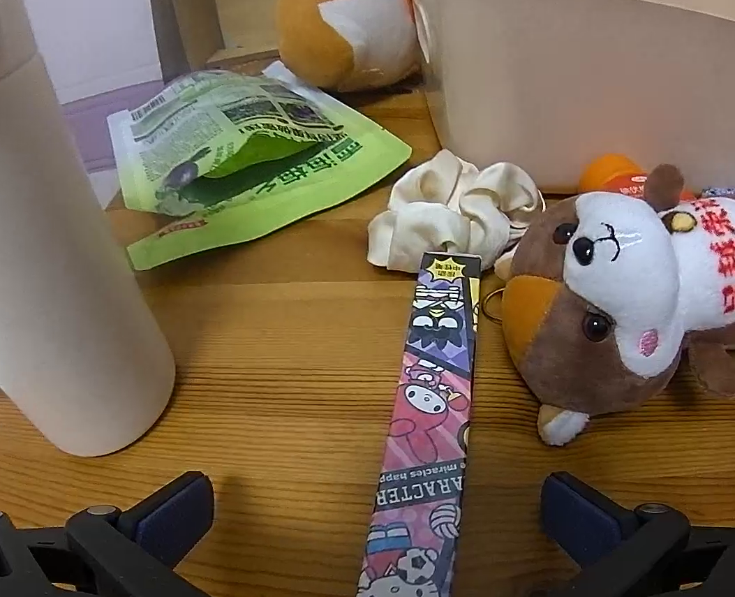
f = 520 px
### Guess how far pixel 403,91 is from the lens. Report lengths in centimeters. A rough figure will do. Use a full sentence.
The image puts pixel 403,91 at a depth of 39 centimeters.

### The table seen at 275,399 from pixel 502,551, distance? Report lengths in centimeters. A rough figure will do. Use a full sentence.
The distance separating the table seen at 275,399 and pixel 502,551 is roughly 10 centimeters.

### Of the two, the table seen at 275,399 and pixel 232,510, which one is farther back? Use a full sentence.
Comparing the table seen at 275,399 with pixel 232,510, the object at greater depth is the table seen at 275,399.

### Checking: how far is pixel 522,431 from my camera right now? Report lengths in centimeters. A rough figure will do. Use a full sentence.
Pixel 522,431 sits 17 centimeters from the camera.

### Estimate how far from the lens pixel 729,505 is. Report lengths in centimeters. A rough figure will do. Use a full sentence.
The distance from the camera to pixel 729,505 comes out to 14 centimeters.

